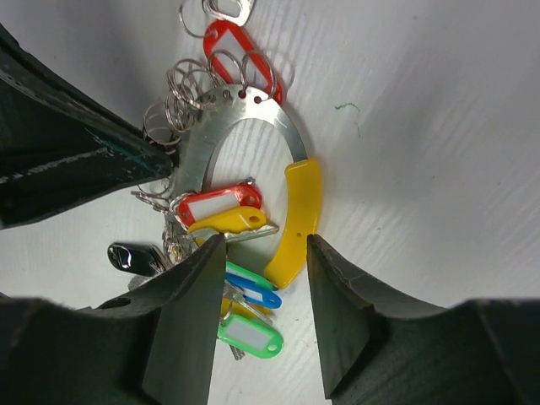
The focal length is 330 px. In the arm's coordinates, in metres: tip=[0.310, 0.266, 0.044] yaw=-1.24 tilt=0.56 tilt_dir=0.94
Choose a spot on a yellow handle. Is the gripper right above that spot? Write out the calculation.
Yellow handle: pixel (305, 183)
Going straight down, the gripper lands at: (285, 211)
Offset right in the image ≈ 0.009 m
Offset up in the image ≈ 0.018 m
Image right, in the arm's axes = (cos(yaw), sin(yaw)) = (cos(-1.24), sin(-1.24)) = (0.325, -0.946)
Image up, in the arm's axes = (-sin(yaw), cos(yaw)) = (0.946, 0.325)
Move = offset right × image right + offset up × image up = 0.009 × (0.325, -0.946) + 0.018 × (0.946, 0.325) = (0.020, -0.003) m
Target = tip + move = (0.310, 0.266) + (0.020, -0.003) = (0.330, 0.263) m
Length of the move = √(0.020² + (-0.003)²) = 0.02022 m
Lined up (within 0.02 m)? 0.02022 ≥ 0.02, so no
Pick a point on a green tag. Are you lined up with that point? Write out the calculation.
Green tag: pixel (254, 337)
Going straight down, the gripper lands at: (285, 211)
Offset right in the image ≈ -0.019 m
Offset up in the image ≈ -0.096 m
Image right, in the arm's axes = (cos(yaw), sin(yaw)) = (cos(-1.24), sin(-1.24)) = (0.325, -0.946)
Image up, in the arm's axes = (-sin(yaw), cos(yaw)) = (0.946, 0.325)
Move = offset right × image right + offset up × image up = -0.019 × (0.325, -0.946) + (-0.096) × (0.946, 0.325) = (-0.097, -0.013) m
Target = tip + move = (0.310, 0.266) + (-0.097, -0.013) = (0.213, 0.253) m
Length of the move = √((-0.097)² + (-0.013)²) = 0.098 m
Lined up (within 0.02 m)? 0.098 ≥ 0.02, so no
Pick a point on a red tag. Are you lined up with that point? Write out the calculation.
Red tag: pixel (220, 25)
Going straight down, the gripper lands at: (285, 211)
Offset right in the image ≈ -0.034 m
Offset up in the image ≈ 0.089 m
Image right, in the arm's axes = (cos(yaw), sin(yaw)) = (cos(-1.24), sin(-1.24)) = (0.325, -0.946)
Image up, in the arm's axes = (-sin(yaw), cos(yaw)) = (0.946, 0.325)
Move = offset right × image right + offset up × image up = -0.034 × (0.325, -0.946) + 0.089 × (0.946, 0.325) = (0.073, 0.061) m
Target = tip + move = (0.310, 0.266) + (0.073, 0.061) = (0.383, 0.327) m
Length of the move = √(0.073² + 0.061²) = 0.095 m
Lined up (within 0.02 m)? 0.095 ≥ 0.02, so no
